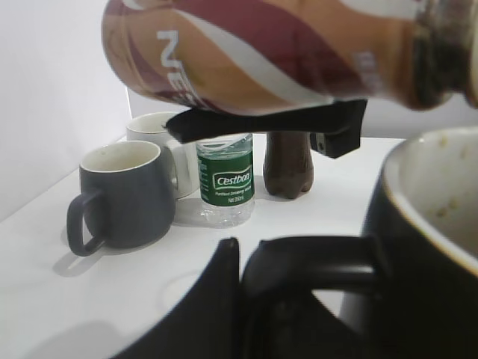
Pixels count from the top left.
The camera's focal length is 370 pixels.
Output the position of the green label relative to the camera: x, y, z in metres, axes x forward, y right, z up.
0.363, -0.012, -0.012
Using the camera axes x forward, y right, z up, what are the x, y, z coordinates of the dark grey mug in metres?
0.336, -0.104, -0.034
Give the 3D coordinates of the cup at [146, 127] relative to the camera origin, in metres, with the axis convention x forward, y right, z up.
0.446, -0.112, 0.048
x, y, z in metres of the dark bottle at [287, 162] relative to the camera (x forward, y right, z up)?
0.414, 0.055, 0.005
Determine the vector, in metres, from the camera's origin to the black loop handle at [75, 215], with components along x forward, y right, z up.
0.310, -0.137, -0.040
